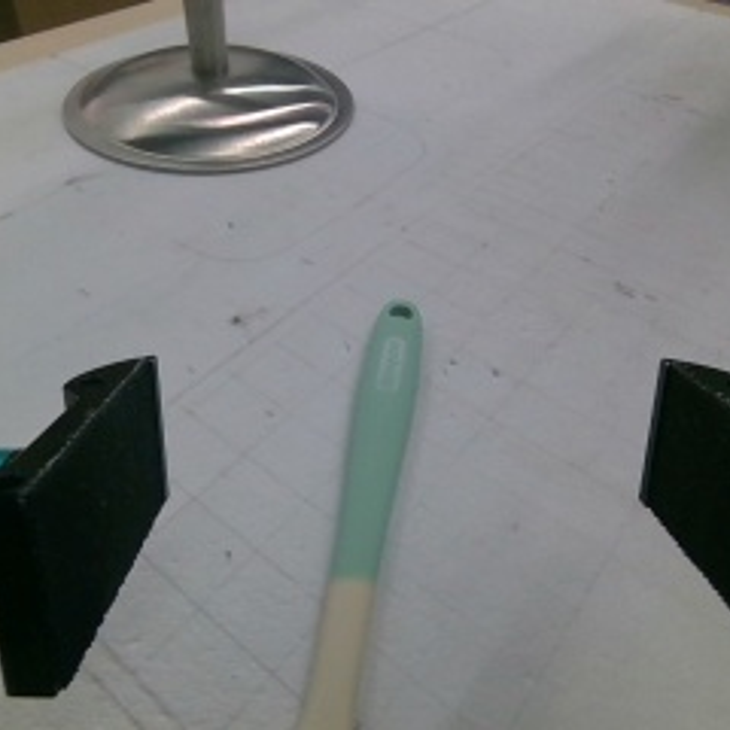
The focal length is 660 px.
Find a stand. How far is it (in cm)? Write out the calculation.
Position in the image: (208, 101)
Edges: (74, 86), (345, 86)
Size in pixels = 345 - 74 = 271 px
True size ≈ 14.5 cm
Distance = focal length * true size / size in pixels = 660 * 14.5 / 271 = 35.3 cm
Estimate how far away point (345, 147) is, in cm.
32.4
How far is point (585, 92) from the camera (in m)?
0.386
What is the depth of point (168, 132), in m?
0.312
